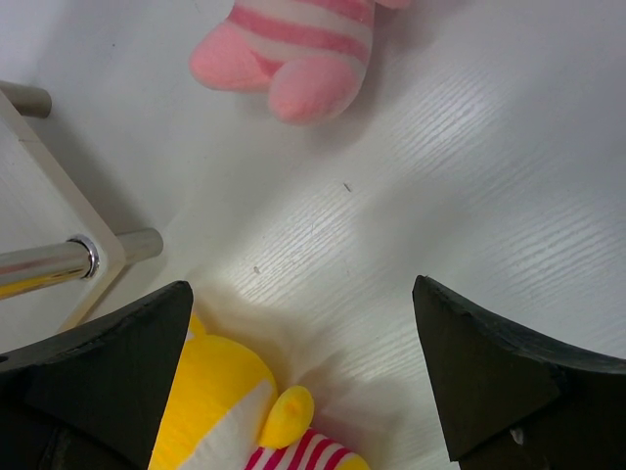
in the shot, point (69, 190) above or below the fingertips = above
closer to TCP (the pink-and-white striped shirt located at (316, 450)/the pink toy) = pink toy
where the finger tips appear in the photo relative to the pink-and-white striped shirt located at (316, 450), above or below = above
